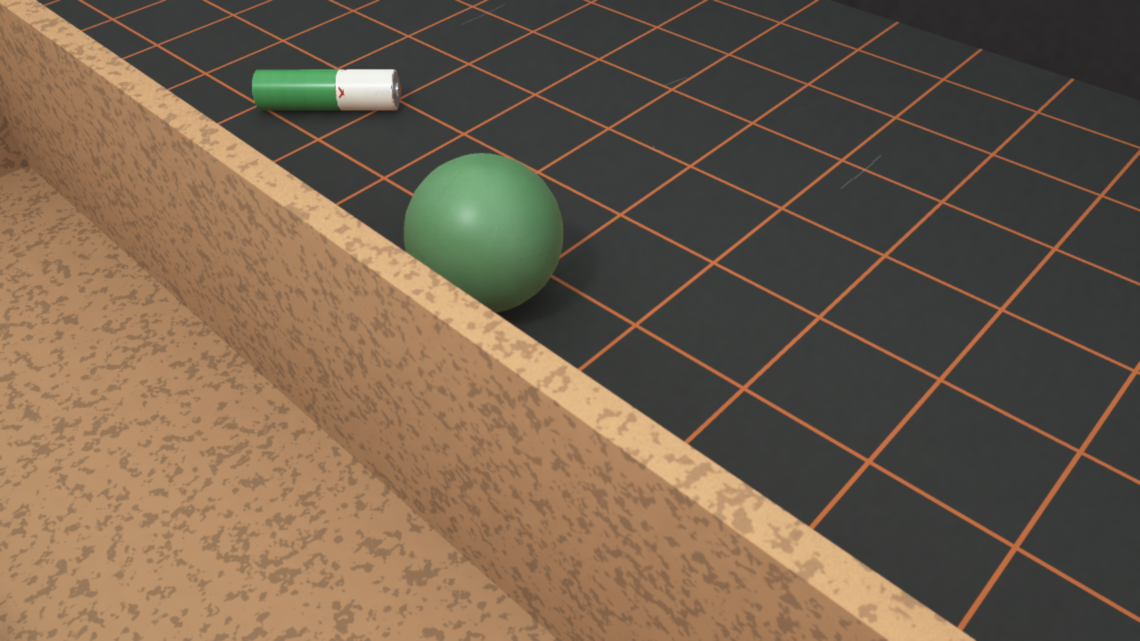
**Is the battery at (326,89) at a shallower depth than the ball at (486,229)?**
no

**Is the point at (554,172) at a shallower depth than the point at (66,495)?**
no

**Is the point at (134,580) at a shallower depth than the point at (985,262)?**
yes

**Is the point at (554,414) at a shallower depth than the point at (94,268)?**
yes

